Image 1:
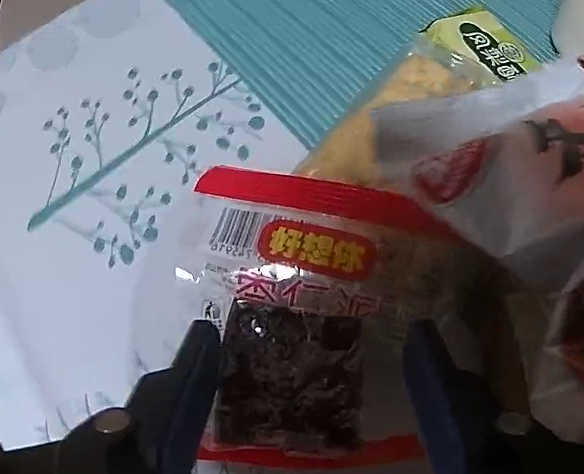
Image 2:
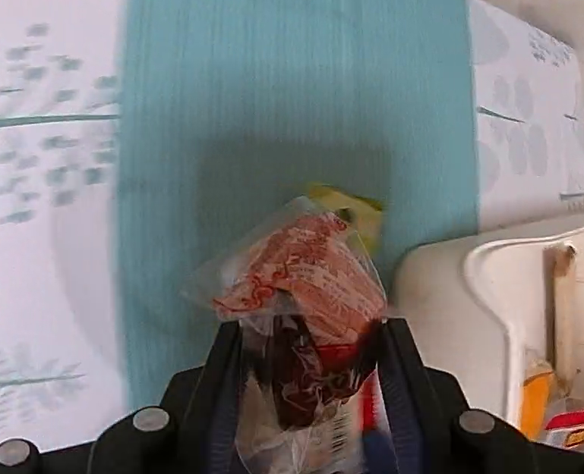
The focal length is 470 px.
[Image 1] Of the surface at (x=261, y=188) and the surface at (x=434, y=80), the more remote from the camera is the surface at (x=434, y=80).
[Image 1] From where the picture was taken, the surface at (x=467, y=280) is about 13.1 cm away.
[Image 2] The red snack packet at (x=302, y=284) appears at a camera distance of 11.0 cm.
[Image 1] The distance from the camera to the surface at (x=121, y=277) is 15.5 cm.
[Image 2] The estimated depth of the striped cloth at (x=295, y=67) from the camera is 21.8 cm.
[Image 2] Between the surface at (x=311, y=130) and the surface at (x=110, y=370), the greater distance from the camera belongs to the surface at (x=311, y=130).
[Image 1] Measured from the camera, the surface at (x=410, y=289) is 12.4 cm away.
